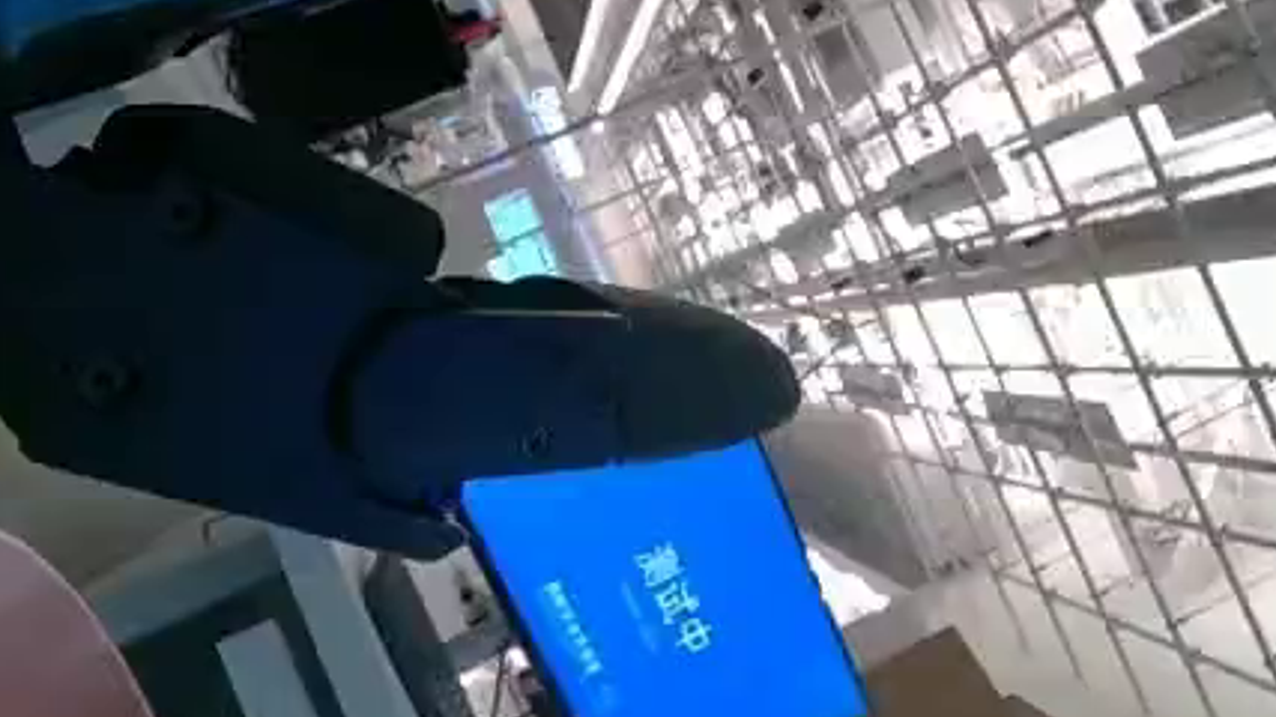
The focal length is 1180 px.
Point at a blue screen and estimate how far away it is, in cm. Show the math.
Position in the image: (667, 643)
Edges: (535, 665), (806, 545)
Apparent size = √((806 - 535)² + (665 - 545)²) = 296 px
Real size ≈ 30.1 cm
Depth = focal length · real size / apparent size = 1180 · 30.1 / 296 = 120.0 cm
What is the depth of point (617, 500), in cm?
119.2
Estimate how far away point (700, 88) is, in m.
6.270
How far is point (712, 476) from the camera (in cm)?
121.3
